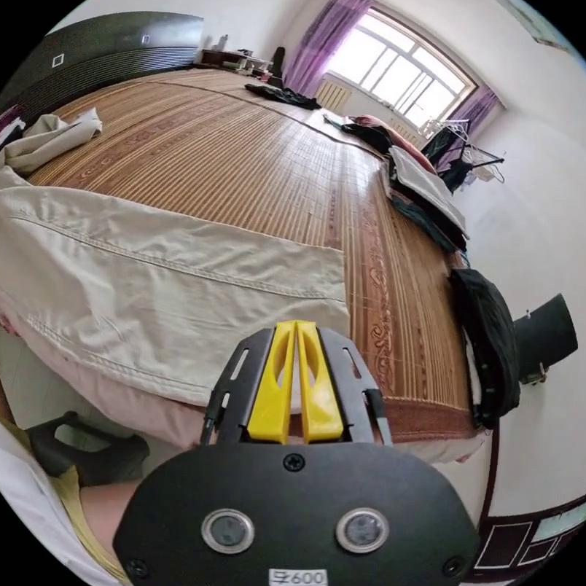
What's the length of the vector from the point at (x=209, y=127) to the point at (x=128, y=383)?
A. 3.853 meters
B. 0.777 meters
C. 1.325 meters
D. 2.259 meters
B
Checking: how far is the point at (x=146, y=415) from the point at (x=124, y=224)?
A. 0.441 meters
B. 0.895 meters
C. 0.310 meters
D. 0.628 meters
C
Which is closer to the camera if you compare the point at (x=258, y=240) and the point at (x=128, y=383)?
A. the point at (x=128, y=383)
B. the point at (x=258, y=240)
A
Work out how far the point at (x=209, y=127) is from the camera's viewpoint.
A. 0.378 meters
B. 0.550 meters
B
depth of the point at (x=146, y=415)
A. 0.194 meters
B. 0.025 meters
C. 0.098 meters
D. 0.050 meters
A
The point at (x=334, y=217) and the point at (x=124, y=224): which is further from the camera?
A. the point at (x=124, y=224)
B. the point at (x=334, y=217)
B
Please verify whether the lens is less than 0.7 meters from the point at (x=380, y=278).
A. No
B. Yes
B
